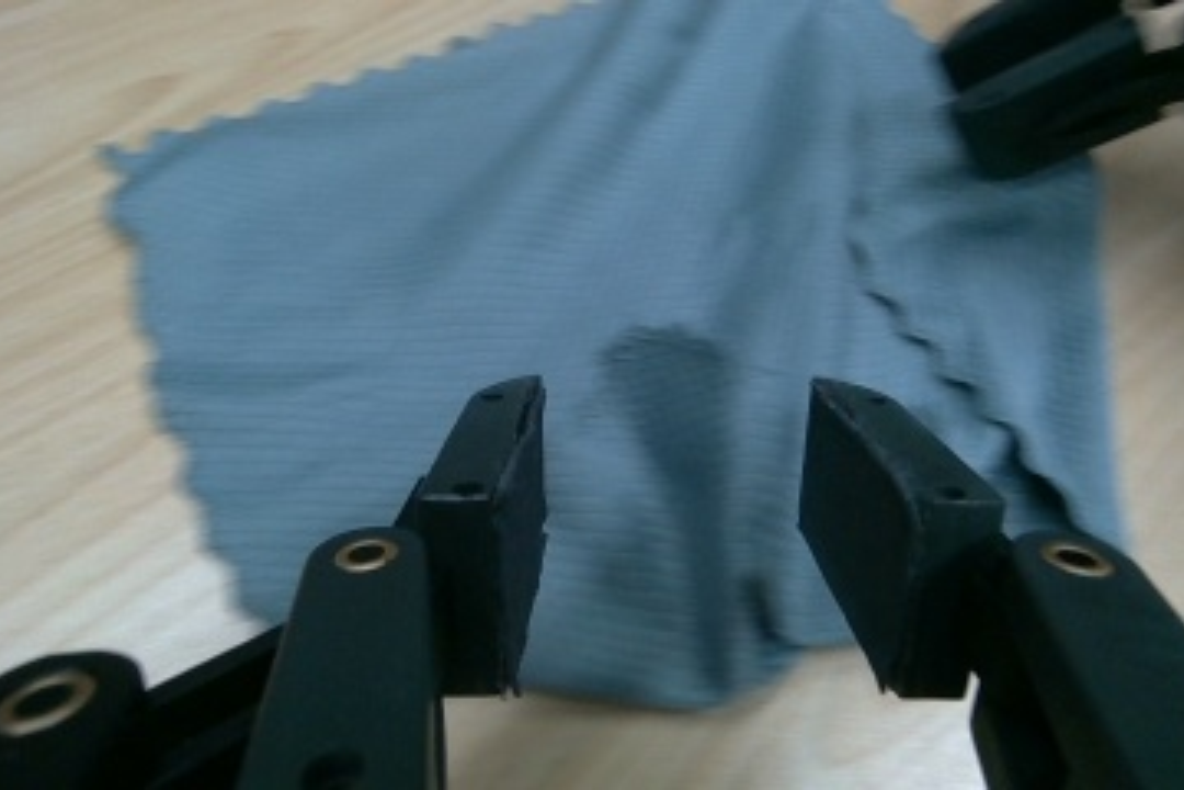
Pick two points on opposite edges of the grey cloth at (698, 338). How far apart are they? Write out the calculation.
True size ≈ 22.4 cm
Edge pixels: (194, 493), (1093, 217)
Size in pixels = √((1093 - 194)² + (493 - 217)²) = 940 px
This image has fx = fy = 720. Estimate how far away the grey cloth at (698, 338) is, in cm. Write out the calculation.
Depth = focal length × true size / size in pixels = 720 × 22.4 / 940 = 17.2 cm
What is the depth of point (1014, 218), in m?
0.183
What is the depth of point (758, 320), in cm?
16.3
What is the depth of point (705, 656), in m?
0.126
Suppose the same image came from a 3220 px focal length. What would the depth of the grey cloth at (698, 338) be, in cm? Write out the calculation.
Depth = focal length × true size / size in pixels = 3220 × 22.4 / 940 = 76.7 cm
